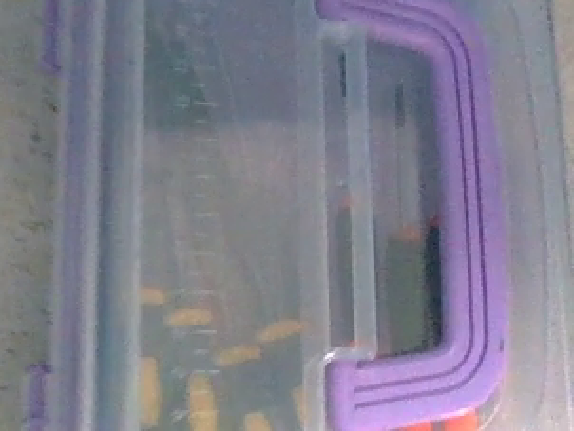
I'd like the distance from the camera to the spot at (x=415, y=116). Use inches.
~8.8 in

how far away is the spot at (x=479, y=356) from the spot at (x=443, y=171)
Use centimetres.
~5.2 cm

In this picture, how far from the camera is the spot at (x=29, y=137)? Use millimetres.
~303 mm

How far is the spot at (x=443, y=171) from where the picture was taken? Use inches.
~8.7 in

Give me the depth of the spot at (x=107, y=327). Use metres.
~0.196 m

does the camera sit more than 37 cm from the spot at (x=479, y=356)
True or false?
false

